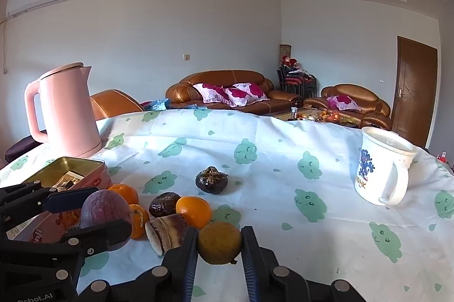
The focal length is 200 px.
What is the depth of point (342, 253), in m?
0.177
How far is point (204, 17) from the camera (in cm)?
245.9
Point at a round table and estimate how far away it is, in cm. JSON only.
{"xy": [331, 250], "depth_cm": 18.3}
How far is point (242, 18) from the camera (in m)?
2.876
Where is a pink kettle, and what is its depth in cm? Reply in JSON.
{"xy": [65, 110], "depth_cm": 33.9}
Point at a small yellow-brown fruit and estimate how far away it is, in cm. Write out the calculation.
Pixel: (219, 242)
Endpoints: (197, 243), (242, 243)
Apparent size = 242 - 197 = 45 px
Actual size: about 2.3 cm
Distance from the camera = focal length * actual size / apparent size = 200 * 2.3 / 45 = 10.2 cm
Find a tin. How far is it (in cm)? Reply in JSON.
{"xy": [65, 171], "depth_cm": 32.8}
